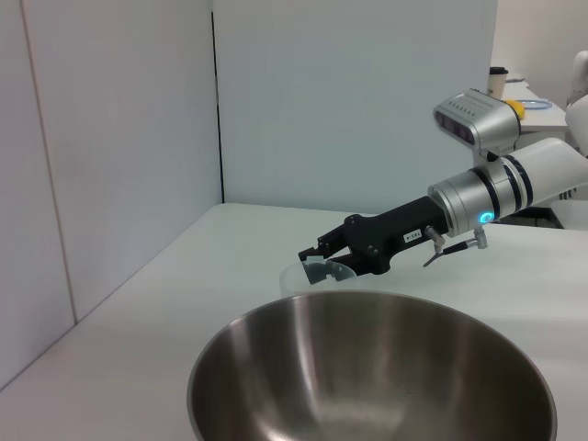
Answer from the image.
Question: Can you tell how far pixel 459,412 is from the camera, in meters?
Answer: 0.396m

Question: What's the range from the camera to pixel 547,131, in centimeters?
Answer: 158.4cm

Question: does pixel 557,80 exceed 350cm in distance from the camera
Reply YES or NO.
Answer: NO

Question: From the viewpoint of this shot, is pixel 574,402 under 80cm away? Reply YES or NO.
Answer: YES

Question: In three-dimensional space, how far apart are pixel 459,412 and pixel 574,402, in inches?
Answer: 4.9in

